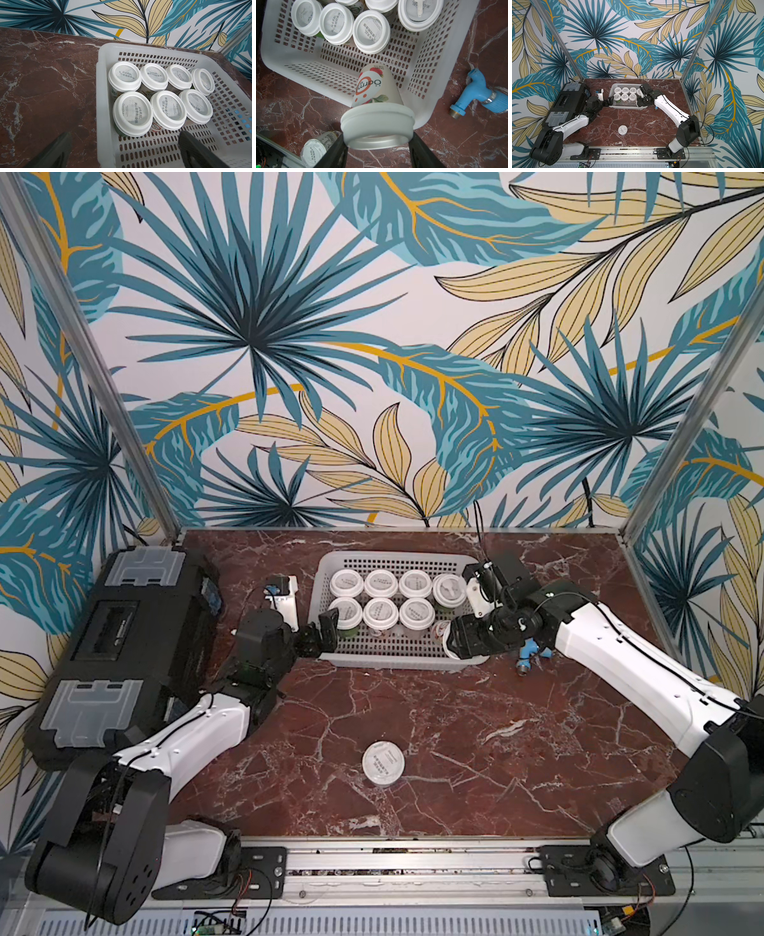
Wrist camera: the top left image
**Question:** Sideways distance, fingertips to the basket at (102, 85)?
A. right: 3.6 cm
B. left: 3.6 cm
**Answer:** B

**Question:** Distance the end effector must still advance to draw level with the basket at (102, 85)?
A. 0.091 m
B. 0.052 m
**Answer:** A

